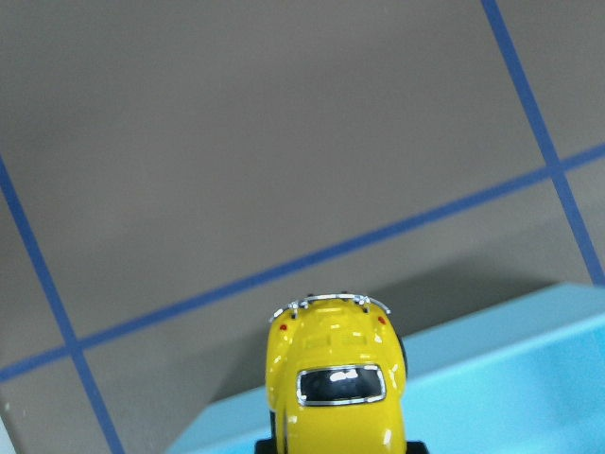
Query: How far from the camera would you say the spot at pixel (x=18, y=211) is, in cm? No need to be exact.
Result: Roughly 35 cm
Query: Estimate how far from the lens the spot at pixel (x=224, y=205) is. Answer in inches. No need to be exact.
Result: Roughly 13 in
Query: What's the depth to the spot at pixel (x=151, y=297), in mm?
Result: Roughly 345 mm
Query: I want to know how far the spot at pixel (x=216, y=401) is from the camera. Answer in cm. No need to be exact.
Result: Roughly 34 cm
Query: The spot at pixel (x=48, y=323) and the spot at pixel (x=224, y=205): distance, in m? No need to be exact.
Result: Roughly 0.17 m
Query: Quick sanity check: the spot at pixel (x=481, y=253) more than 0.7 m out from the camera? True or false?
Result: False
